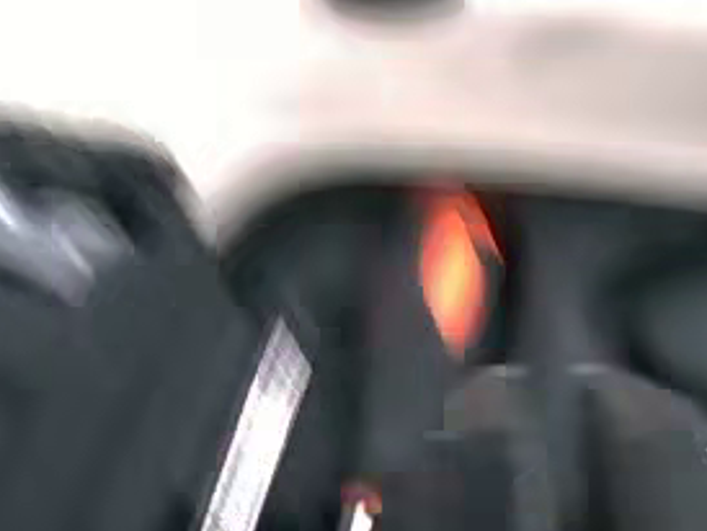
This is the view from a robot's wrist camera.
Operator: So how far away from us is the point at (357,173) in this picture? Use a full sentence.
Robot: The z-distance from the camera to the point at (357,173) is 229 mm.
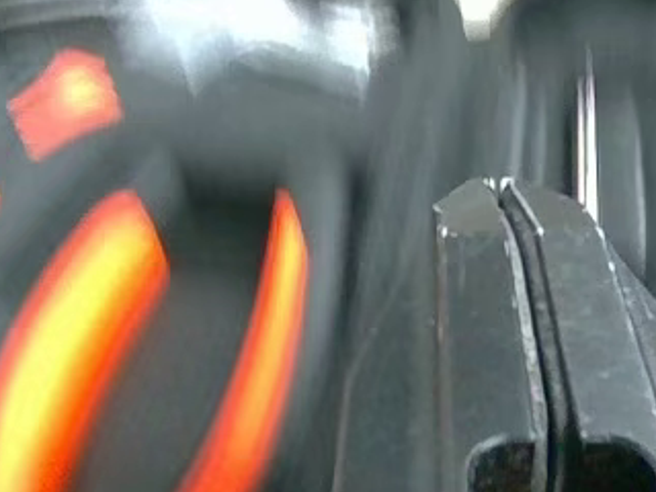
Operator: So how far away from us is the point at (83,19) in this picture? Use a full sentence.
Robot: The z-distance from the camera to the point at (83,19) is 204 mm.
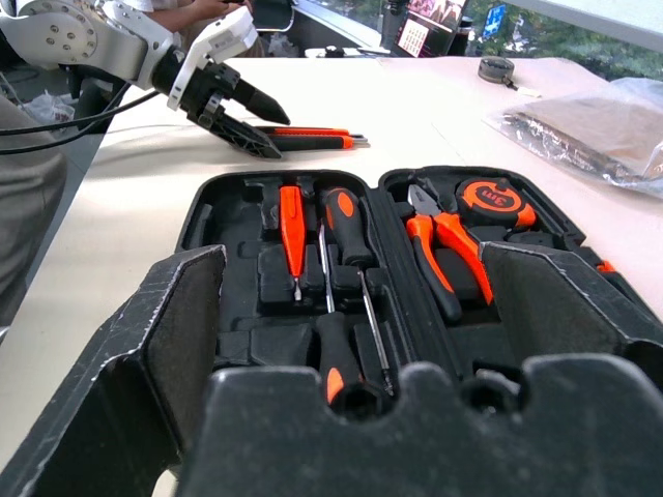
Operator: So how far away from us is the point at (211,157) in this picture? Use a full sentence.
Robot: The z-distance from the camera to the point at (211,157) is 420 mm.
